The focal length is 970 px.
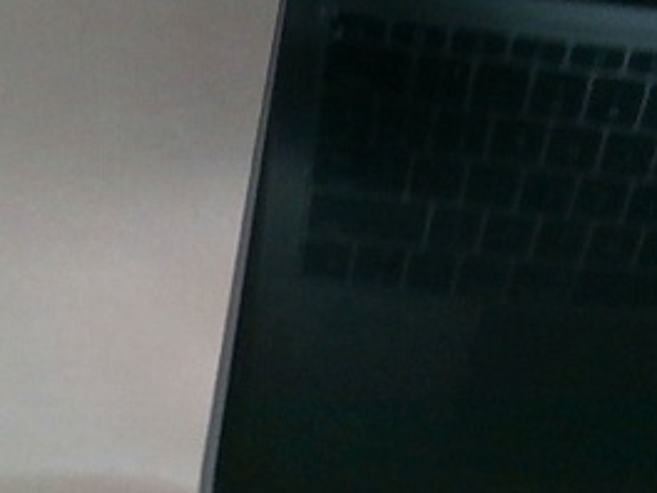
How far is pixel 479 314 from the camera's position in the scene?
0.537 ft

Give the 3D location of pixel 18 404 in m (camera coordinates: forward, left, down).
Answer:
(0.437, 0.136, 0.069)

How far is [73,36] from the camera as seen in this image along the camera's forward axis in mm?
309

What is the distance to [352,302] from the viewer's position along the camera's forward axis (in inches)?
6.37

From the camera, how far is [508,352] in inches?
6.18

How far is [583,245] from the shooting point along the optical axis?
18.6 centimetres

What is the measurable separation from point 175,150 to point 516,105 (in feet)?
0.484

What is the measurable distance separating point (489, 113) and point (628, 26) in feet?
0.270

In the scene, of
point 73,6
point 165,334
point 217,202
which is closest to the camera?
point 73,6

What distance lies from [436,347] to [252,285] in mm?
32

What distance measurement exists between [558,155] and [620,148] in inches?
0.72

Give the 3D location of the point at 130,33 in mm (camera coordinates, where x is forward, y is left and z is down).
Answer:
(308, 63, -68)

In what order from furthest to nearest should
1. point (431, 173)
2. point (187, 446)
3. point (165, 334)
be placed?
point (187, 446) > point (165, 334) > point (431, 173)

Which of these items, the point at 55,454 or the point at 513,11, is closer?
the point at 513,11

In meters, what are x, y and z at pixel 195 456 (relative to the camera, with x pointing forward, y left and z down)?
(0.461, 0.062, 0.098)

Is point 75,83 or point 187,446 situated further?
point 187,446

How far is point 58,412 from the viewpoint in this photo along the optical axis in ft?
1.446

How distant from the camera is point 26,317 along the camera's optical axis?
399 mm

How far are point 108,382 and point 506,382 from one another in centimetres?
30.2

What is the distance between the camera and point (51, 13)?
304 millimetres

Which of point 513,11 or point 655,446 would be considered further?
point 513,11

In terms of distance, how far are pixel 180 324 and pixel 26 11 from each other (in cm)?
14.6

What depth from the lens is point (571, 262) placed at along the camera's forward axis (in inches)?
7.10
